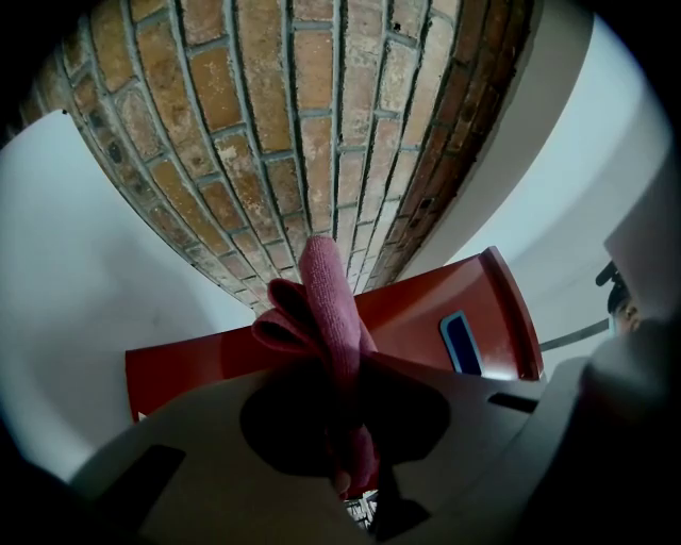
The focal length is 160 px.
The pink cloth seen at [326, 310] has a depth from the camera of 0.089 metres.
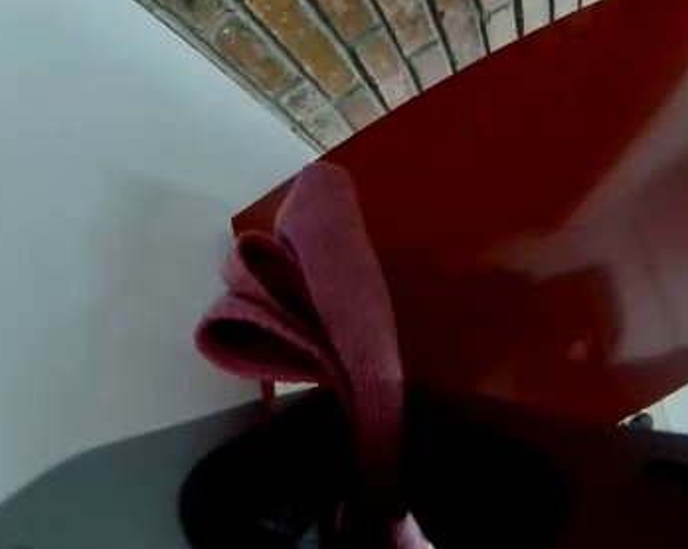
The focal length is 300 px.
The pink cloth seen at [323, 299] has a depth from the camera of 0.097 metres.
